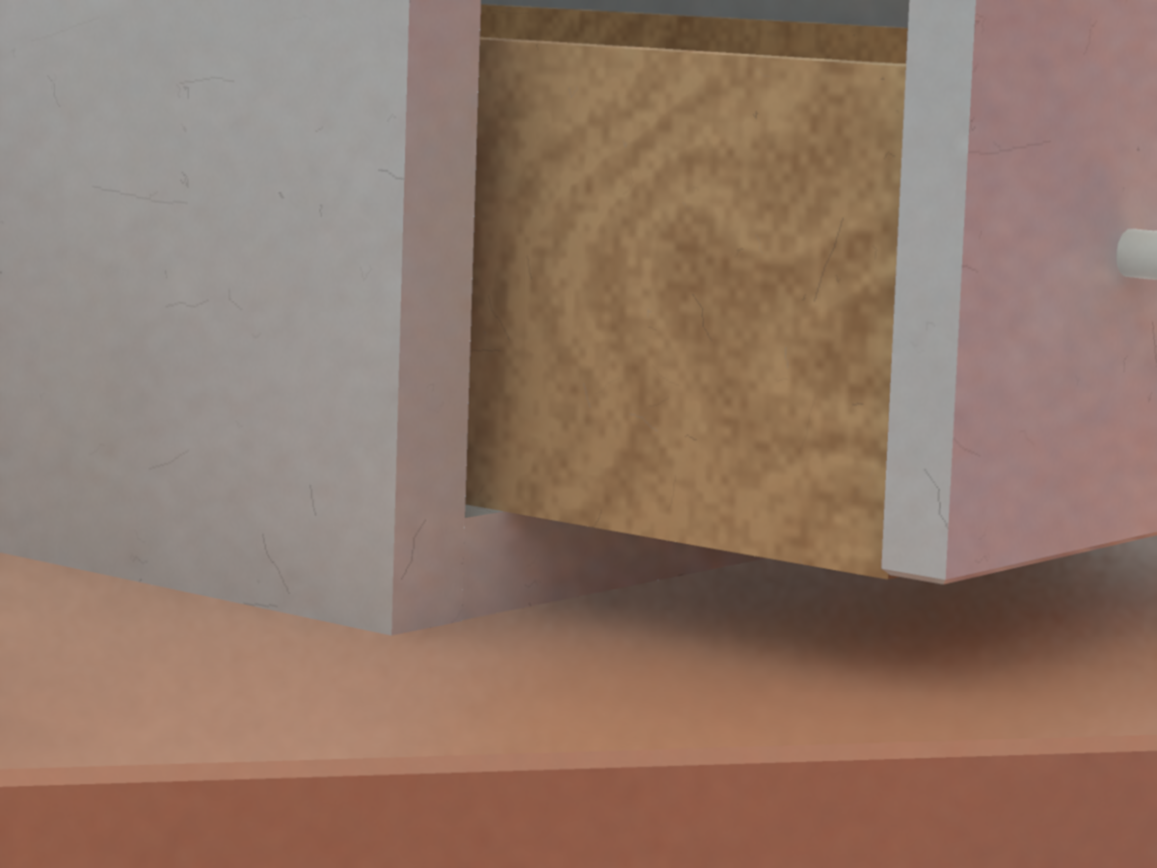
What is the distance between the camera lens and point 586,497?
57.7cm

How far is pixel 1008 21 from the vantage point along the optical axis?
1.722 feet

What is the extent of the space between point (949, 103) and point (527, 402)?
0.101 metres

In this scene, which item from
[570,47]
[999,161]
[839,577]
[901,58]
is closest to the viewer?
[999,161]

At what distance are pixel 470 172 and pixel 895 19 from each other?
22.7 centimetres

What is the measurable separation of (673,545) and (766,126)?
108mm

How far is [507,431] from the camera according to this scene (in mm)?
587

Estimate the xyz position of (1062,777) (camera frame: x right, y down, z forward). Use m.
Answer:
(0.073, 0.052, 0.513)

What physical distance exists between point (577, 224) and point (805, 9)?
231 mm

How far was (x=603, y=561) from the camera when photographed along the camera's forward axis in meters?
0.613

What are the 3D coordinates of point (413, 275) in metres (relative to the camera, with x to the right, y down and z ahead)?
(-0.027, -0.026, 0.563)

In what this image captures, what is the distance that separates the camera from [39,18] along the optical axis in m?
0.610

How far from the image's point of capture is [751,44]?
2.546 feet

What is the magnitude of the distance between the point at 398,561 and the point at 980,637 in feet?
0.331

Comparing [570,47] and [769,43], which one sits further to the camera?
[769,43]

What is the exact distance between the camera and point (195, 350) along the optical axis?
593mm

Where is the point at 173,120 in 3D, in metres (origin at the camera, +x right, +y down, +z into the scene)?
(-0.070, -0.054, 0.591)

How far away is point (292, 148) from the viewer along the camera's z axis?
0.574m

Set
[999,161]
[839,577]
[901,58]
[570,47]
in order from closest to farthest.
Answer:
1. [999,161]
2. [570,47]
3. [839,577]
4. [901,58]

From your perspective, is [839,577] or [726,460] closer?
[726,460]

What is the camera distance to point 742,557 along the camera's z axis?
0.646m

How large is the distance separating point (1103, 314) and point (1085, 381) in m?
0.012
